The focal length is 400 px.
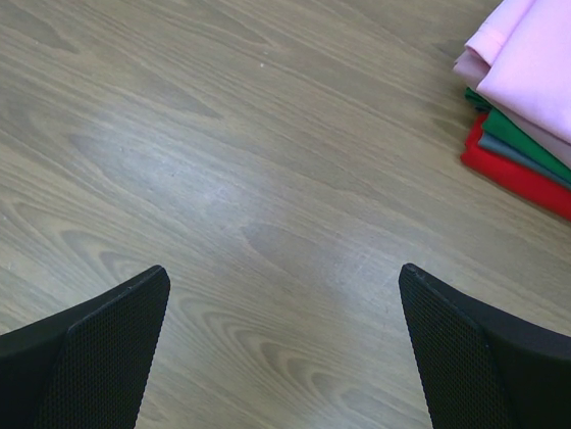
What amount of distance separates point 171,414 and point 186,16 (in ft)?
1.01

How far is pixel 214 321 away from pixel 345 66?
0.22 m

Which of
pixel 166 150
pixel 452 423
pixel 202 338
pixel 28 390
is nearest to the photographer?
pixel 28 390

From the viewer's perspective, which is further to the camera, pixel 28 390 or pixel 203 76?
pixel 203 76

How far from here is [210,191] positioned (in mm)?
305

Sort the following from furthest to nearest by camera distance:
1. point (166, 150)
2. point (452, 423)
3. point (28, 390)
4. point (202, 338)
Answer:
point (166, 150)
point (202, 338)
point (452, 423)
point (28, 390)

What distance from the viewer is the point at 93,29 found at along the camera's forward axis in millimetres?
335

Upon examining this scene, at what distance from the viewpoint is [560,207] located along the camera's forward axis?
27.3 centimetres

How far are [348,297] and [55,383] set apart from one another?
0.23 m

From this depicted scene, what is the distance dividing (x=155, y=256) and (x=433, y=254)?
20.4 cm

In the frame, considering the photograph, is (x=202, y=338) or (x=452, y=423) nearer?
(x=452, y=423)

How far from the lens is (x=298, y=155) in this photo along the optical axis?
0.31 m

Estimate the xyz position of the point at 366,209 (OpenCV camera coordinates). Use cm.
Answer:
(6.0, -0.3, 29.6)

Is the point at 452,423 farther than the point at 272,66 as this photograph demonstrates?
No

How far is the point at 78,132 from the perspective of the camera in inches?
12.57

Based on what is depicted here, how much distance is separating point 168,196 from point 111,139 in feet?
0.22

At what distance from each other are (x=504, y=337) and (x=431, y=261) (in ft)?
0.71

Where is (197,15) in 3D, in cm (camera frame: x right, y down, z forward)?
(-7.2, -16.3, 33.2)

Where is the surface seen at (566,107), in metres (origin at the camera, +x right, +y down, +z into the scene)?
(0.157, -0.060, 0.218)

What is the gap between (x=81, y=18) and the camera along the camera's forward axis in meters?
0.34

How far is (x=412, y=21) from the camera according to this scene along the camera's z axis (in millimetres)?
321

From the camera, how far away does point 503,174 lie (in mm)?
277

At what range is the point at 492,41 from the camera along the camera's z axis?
23.5 cm
